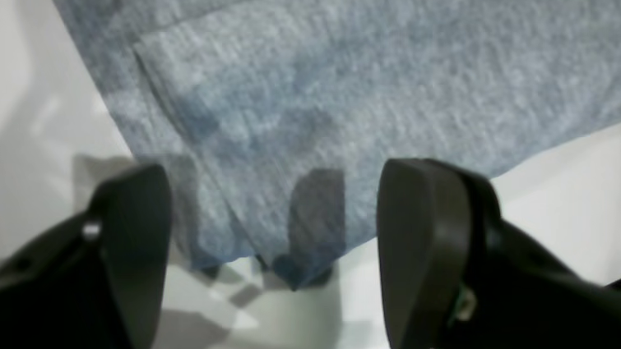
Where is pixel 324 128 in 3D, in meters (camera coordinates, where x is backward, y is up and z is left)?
(-0.171, 0.017, -0.005)

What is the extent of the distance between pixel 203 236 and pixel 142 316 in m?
0.067

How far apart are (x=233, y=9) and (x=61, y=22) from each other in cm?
5.8

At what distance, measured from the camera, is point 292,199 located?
0.563 ft

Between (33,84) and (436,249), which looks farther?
(33,84)

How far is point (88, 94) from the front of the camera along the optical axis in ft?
0.509

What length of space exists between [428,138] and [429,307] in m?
0.108

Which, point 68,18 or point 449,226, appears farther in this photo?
point 68,18

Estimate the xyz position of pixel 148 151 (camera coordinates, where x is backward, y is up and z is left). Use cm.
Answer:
(-16.1, 0.8, 5.9)

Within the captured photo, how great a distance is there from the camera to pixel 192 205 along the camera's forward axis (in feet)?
0.523

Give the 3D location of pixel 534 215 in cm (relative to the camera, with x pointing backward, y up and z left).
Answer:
(-20.2, -1.9, -9.8)

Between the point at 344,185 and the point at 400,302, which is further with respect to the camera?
the point at 344,185

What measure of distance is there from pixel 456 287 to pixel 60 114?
0.142 m

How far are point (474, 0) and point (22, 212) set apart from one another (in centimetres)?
18.1

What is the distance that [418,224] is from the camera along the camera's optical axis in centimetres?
8.7

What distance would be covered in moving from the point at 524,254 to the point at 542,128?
5.10 inches

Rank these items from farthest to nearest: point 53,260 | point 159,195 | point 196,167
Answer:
point 196,167, point 159,195, point 53,260

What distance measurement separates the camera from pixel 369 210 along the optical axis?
0.180 meters

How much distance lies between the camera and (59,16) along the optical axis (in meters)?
0.150

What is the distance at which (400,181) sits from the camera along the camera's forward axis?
10.1cm

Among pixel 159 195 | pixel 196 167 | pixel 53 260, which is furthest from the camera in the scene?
pixel 196 167

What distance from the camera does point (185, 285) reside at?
17.3cm

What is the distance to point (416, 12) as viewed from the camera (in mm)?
167
